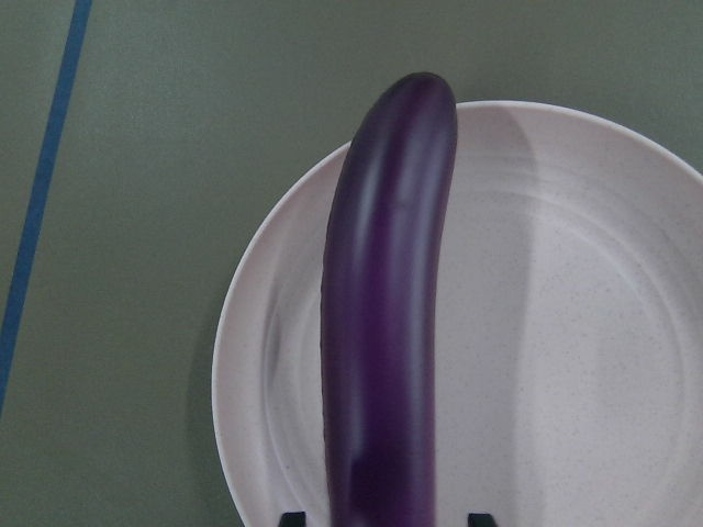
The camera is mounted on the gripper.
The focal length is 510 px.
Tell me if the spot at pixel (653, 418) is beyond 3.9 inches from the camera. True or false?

True

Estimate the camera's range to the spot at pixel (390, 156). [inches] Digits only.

7.5

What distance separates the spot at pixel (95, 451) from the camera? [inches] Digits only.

9.8

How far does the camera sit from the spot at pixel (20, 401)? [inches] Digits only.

10.2

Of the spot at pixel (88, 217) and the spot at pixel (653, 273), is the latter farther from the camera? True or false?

False

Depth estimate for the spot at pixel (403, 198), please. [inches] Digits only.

7.4

